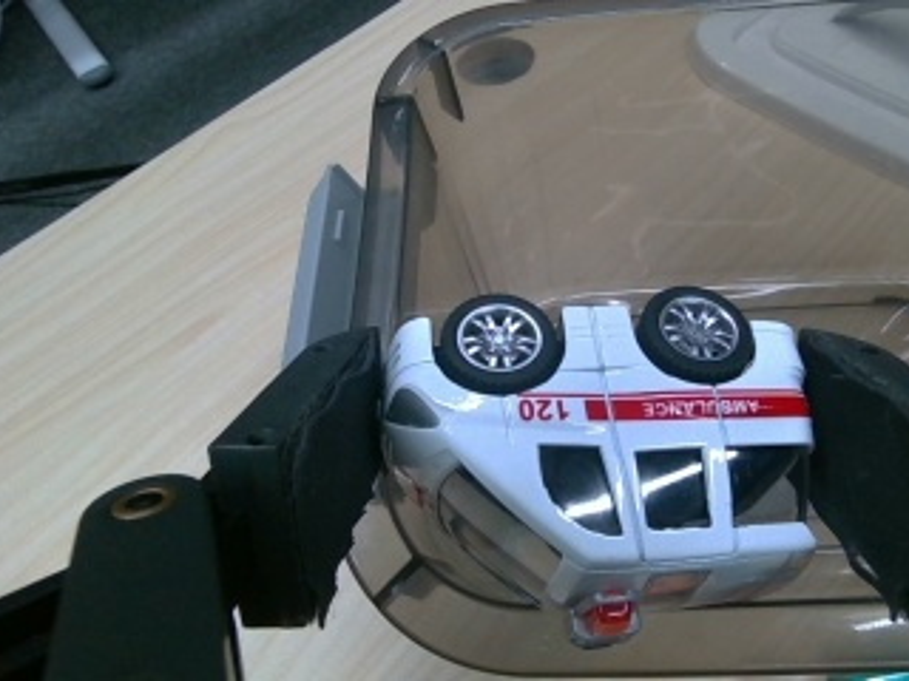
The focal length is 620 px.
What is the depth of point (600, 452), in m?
0.08
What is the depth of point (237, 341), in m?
0.28
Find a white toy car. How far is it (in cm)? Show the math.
Location: (592, 435)
Edges: (395, 477), (795, 459)
Span in pixels = sqrt((795 - 395)**2 + (477 - 459)**2) = 400 px
True span ~ 5.7 cm
Depth = focal length * true span / span in pixels = 620 * 5.7 / 400 = 8.8 cm
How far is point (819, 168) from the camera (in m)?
0.30
